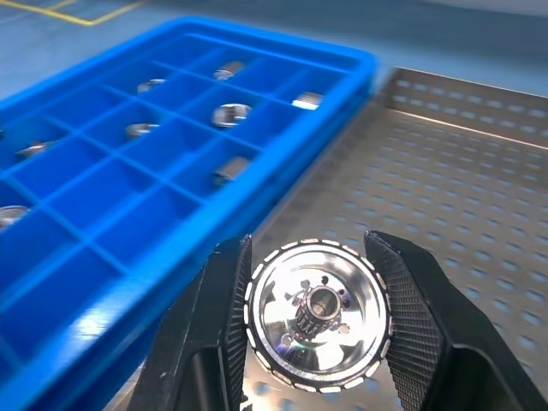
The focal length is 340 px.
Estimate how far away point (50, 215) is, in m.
0.211
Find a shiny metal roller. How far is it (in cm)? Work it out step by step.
Position in the image: (290, 290)
Opposite edges: (318, 240), (318, 392)
Size in the image = 392 - 240 = 152 px
Real size ≈ 3.7 cm
Depth = focal length × real size / size in the image = 340 × 3.7 / 152 = 8.3 cm
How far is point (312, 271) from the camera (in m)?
0.089
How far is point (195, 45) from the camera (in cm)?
36.9
